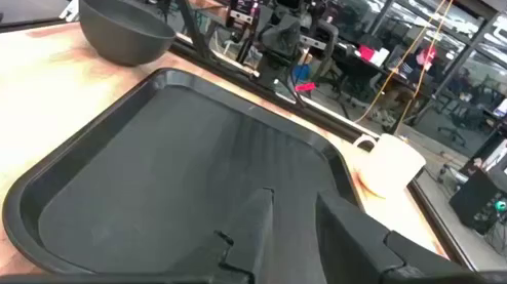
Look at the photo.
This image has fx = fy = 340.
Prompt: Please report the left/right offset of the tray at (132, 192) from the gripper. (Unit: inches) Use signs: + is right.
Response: -5.5

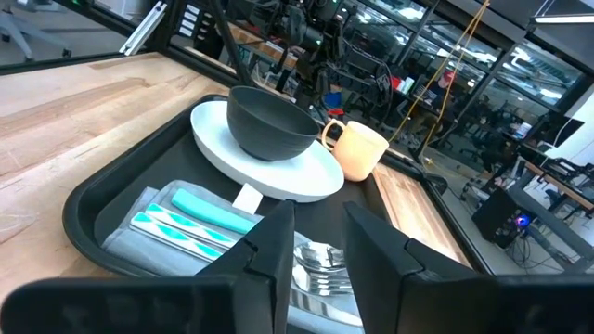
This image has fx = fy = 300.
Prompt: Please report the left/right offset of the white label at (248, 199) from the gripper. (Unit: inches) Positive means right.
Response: -2.6

